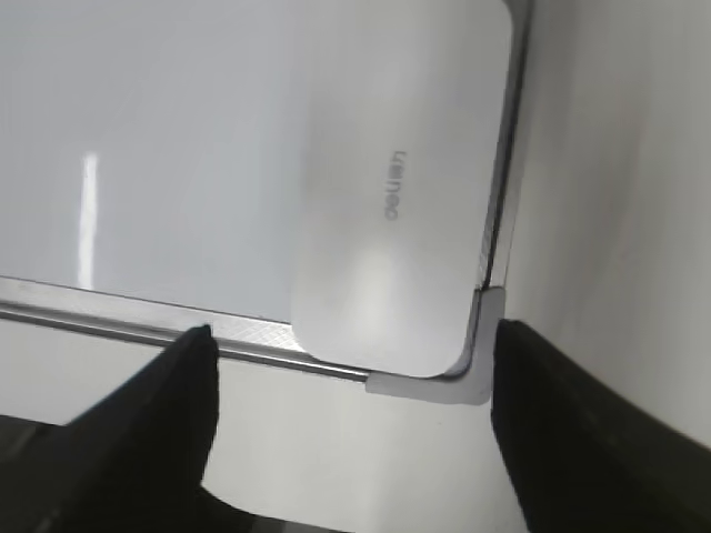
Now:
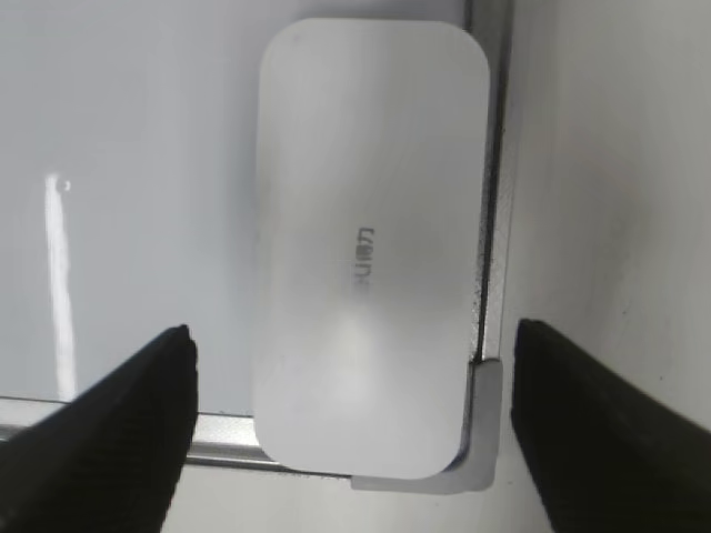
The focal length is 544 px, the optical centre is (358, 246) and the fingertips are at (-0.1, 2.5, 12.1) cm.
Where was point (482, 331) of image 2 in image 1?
[491, 262]
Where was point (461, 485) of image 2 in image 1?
[462, 397]
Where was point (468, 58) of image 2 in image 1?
[494, 14]
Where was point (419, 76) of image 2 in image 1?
[453, 25]
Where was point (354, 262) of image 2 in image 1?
[387, 179]
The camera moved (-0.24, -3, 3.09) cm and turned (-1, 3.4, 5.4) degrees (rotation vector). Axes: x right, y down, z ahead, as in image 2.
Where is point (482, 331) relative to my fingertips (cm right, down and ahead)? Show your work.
Match in image 1: (491, 262)
Lens distortion: small
With the camera's turn undone = (491, 262) rotated by (1, -3.4, -5.4) degrees = (458, 241)
Shift in y = 241 - 331 = -90 px
Pixels from centre = 241 - 246 = -5 px
Depth = (focal length * move down - pixels from centre * move ahead) / shift = (544 * (-3) - (-5) * 3.09) / (-90) = (-1632 - (-15.45)) / (-90) = -1616.55 / (-90) = 18.0 cm
Right of the camera = (x - centre x) * depth / focal length = (482 - 358) * 18.0 / 544 = 4.1 cm
Down from the camera = (y - centre y) * depth / focal length = (331 - 246) * 18.0 / 544 = 2.8 cm
From the fingertips = (right, down, depth) - fingertips = (4.1, 2.8, 18.0) - (-0.1, 2.5, 12.1) = (4.2, 0.3, 5.9) cm
Is that point where the fingertips would close? no
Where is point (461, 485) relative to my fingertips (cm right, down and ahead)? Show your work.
Match in image 1: (462, 397)
Lens distortion: small
With the camera's turn undone = (462, 397) rotated by (1, -3.4, -5.4) degrees = (442, 377)
Shift in y = 377 - 485 = -108 px
Pixels from centre = 377 - 246 = 131 px
Depth = (focal length * move down - pixels from centre * move ahead) / shift = (544 * (-3) - 131 * 3.09) / (-108) = (-1632 - 404.79) / (-108) = -2036.79 / (-108) = 18.9 cm
Right of the camera = (x - centre x) * depth / focal length = (461 - 358) * 18.9 / 544 = 3.6 cm
Down from the camera = (y - centre y) * depth / focal length = (485 - 246) * 18.9 / 544 = 8.3 cm
From the fingertips = (right, down, depth) - fingertips = (3.6, 8.3, 18.9) - (-0.1, 2.5, 12.1) = (3.7, 5.8, 6.8) cm
Is that point where the fingertips would close? no
